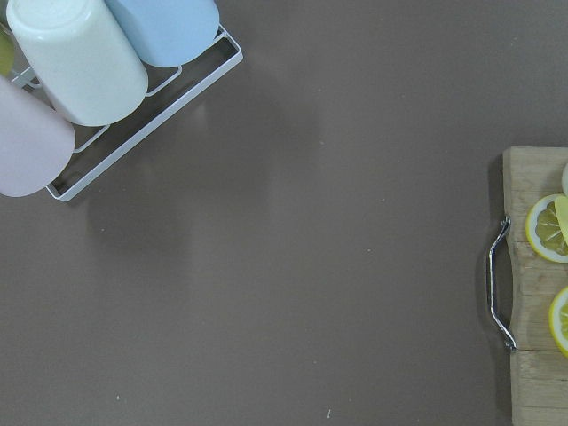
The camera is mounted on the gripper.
the cup rack @ x=147, y=130 / the surface at x=287, y=123 distance: 13.7 cm
range to the cup rack @ x=147, y=130: 40.5 cm
distance from camera to the surface at x=250, y=390: 36.7 cm
3D dist the surface at x=250, y=390 to the surface at x=552, y=59: 41.6 cm
depth of the surface at x=527, y=91: 38.7 cm
